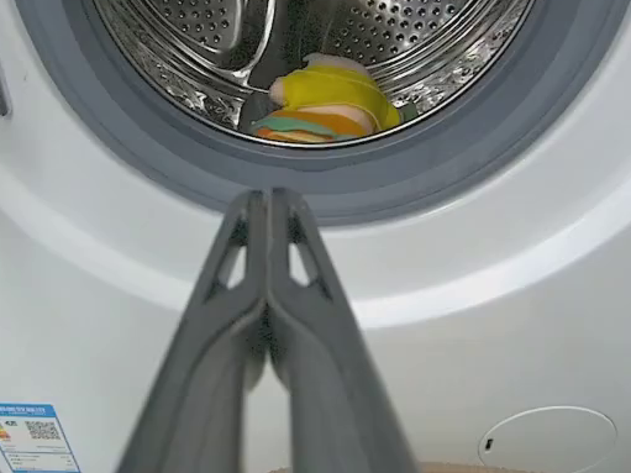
**Between point (188,169) and point (3,405), how far is it? Use inches. Format: JSON**
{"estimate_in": 11.4}

**Between point (583,92) and point (261,10), how far is it? Use inches. Format: JSON**
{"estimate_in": 16.7}

**Between point (548,277) and point (36,390), how far is it? Use inches. Format: JSON**
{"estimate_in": 16.0}

**How far does point (583,92) lie from the point of view of this shot? Use inches. Format: JSON**
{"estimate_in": 14.0}

**Give me the range from the camera to point (188,169). Use inches. Format: JSON**
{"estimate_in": 15.2}

